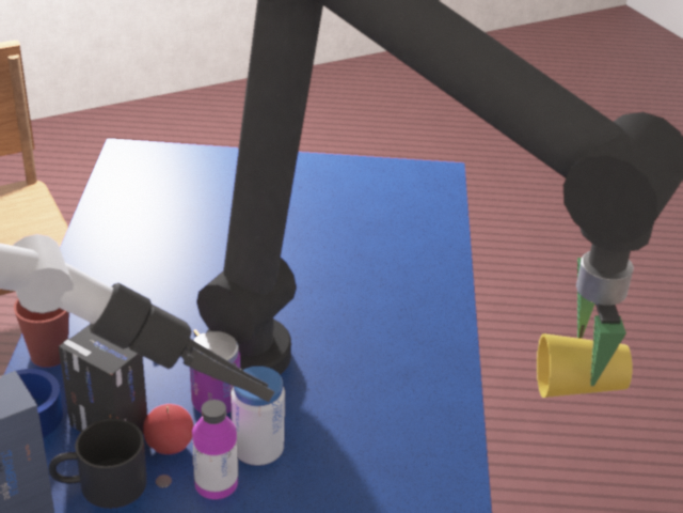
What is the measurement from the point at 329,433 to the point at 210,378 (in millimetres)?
183

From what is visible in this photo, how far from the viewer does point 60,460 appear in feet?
4.50

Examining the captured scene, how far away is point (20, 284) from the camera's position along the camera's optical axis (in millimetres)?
1039

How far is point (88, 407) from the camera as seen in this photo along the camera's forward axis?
1451 millimetres

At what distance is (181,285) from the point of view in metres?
1.76

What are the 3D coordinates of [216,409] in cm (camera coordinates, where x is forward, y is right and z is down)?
(135.2, -15.6, 19.1)

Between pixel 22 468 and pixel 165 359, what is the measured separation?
334 millimetres

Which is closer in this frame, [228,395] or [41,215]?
[228,395]

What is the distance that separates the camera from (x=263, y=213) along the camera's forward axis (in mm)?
1417

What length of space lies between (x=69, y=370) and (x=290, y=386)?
1.074 ft

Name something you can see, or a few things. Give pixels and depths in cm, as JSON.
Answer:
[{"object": "cup", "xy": [577, 368], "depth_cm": 126.6}, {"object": "jar", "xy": [259, 419], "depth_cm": 140.5}, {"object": "box", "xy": [101, 382], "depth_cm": 139.9}, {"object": "bottle", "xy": [215, 452], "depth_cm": 136.1}]

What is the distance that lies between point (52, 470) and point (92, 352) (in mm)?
157

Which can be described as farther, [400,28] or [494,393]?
[494,393]

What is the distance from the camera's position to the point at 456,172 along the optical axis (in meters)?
2.08

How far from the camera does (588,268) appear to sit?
120.0 cm

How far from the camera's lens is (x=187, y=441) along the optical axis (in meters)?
1.45

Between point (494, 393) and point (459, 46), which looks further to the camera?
point (494, 393)

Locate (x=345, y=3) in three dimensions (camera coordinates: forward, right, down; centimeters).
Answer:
(117.4, 0.4, -27.3)
